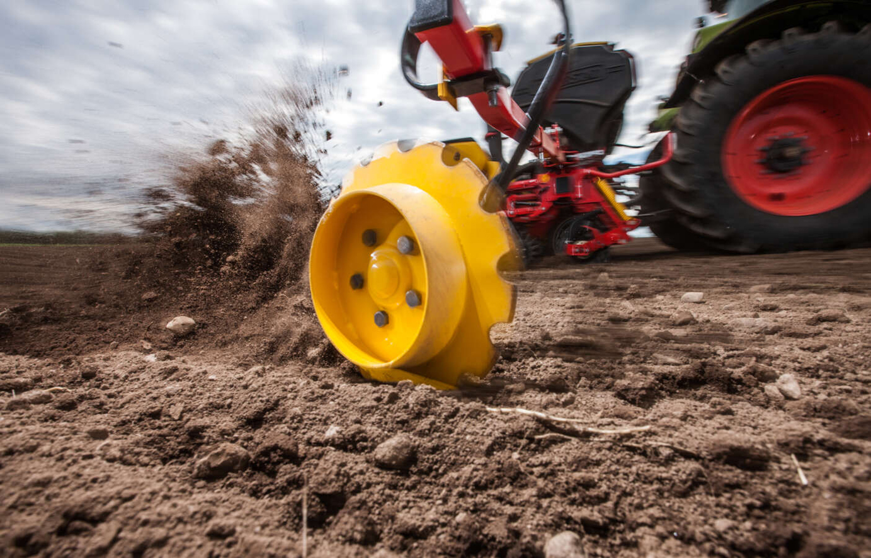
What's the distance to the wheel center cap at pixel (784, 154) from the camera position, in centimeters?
281.6 cm.

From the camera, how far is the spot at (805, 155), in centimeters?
280.3 cm.

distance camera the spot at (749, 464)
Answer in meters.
1.243 m.

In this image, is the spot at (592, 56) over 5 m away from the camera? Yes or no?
No.

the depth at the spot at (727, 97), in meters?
2.803 m.

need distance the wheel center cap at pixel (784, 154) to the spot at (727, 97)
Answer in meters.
0.458 m.

